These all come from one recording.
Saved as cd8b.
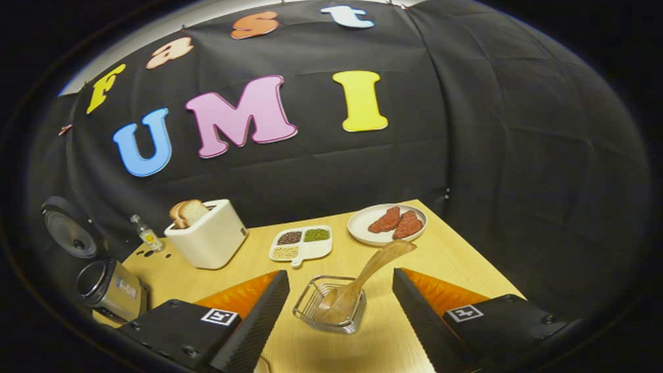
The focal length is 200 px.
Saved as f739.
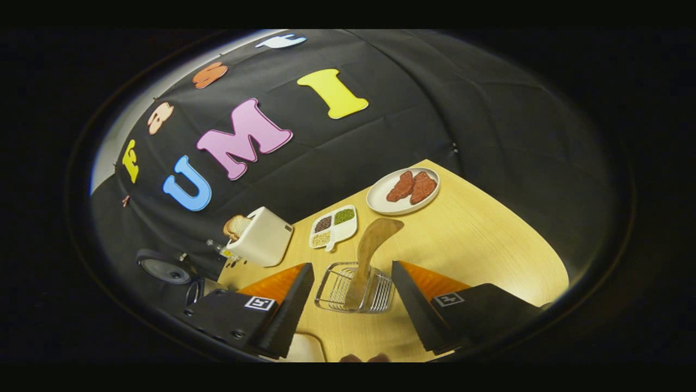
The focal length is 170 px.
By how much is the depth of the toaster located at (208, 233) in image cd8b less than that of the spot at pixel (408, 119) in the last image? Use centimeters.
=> 11.0
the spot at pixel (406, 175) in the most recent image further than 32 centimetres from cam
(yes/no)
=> yes
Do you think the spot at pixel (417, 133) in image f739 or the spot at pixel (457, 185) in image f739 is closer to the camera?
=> spot at pixel (457, 185) in image f739
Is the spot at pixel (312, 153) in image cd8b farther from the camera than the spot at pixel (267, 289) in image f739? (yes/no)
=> yes
